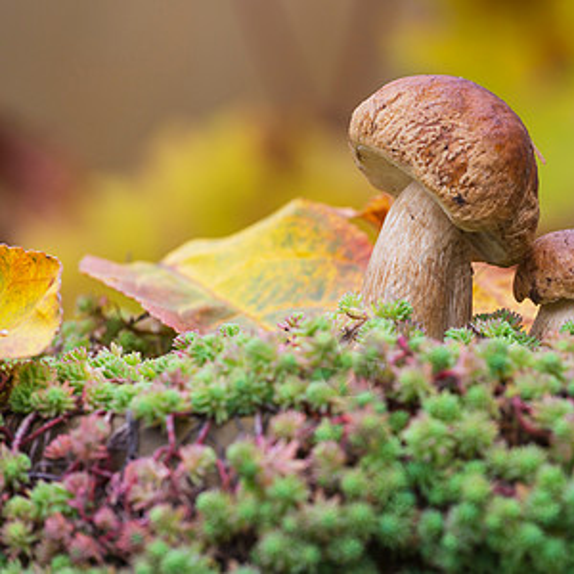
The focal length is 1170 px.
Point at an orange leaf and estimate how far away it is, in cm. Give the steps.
Position in the image: (249, 272)
Opposite edges: (85, 272), (368, 249)
Size in pixels = sqrt((368 - 85)**2 + (272 - 249)**2) = 284 px
Physical size ~ 9.5 cm
Distance from the camera = focal length * physical size / size in pixels = 1170 * 9.5 / 284 = 39.1 cm
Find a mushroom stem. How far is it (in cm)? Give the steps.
Position in the image: (421, 263)
Opposite edges: (400, 192), (441, 337)
Size in pixels = sqrt((441 - 400)**2 + (337 - 192)**2) = 151 px
Physical size ~ 4.3 cm
Distance from the camera = focal length * physical size / size in pixels = 1170 * 4.3 / 151 = 33.3 cm
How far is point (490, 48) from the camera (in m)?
0.488
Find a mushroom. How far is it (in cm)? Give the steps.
Position in the image: (444, 192)
Opposite edges: (442, 77), (442, 333)
Size in pixels = 333 - 77 = 256 px
Physical size ~ 6.8 cm
Distance from the camera = focal length * physical size / size in pixels = 1170 * 6.8 / 256 = 31.1 cm
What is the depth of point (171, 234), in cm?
50.9
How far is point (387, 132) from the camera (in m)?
0.307
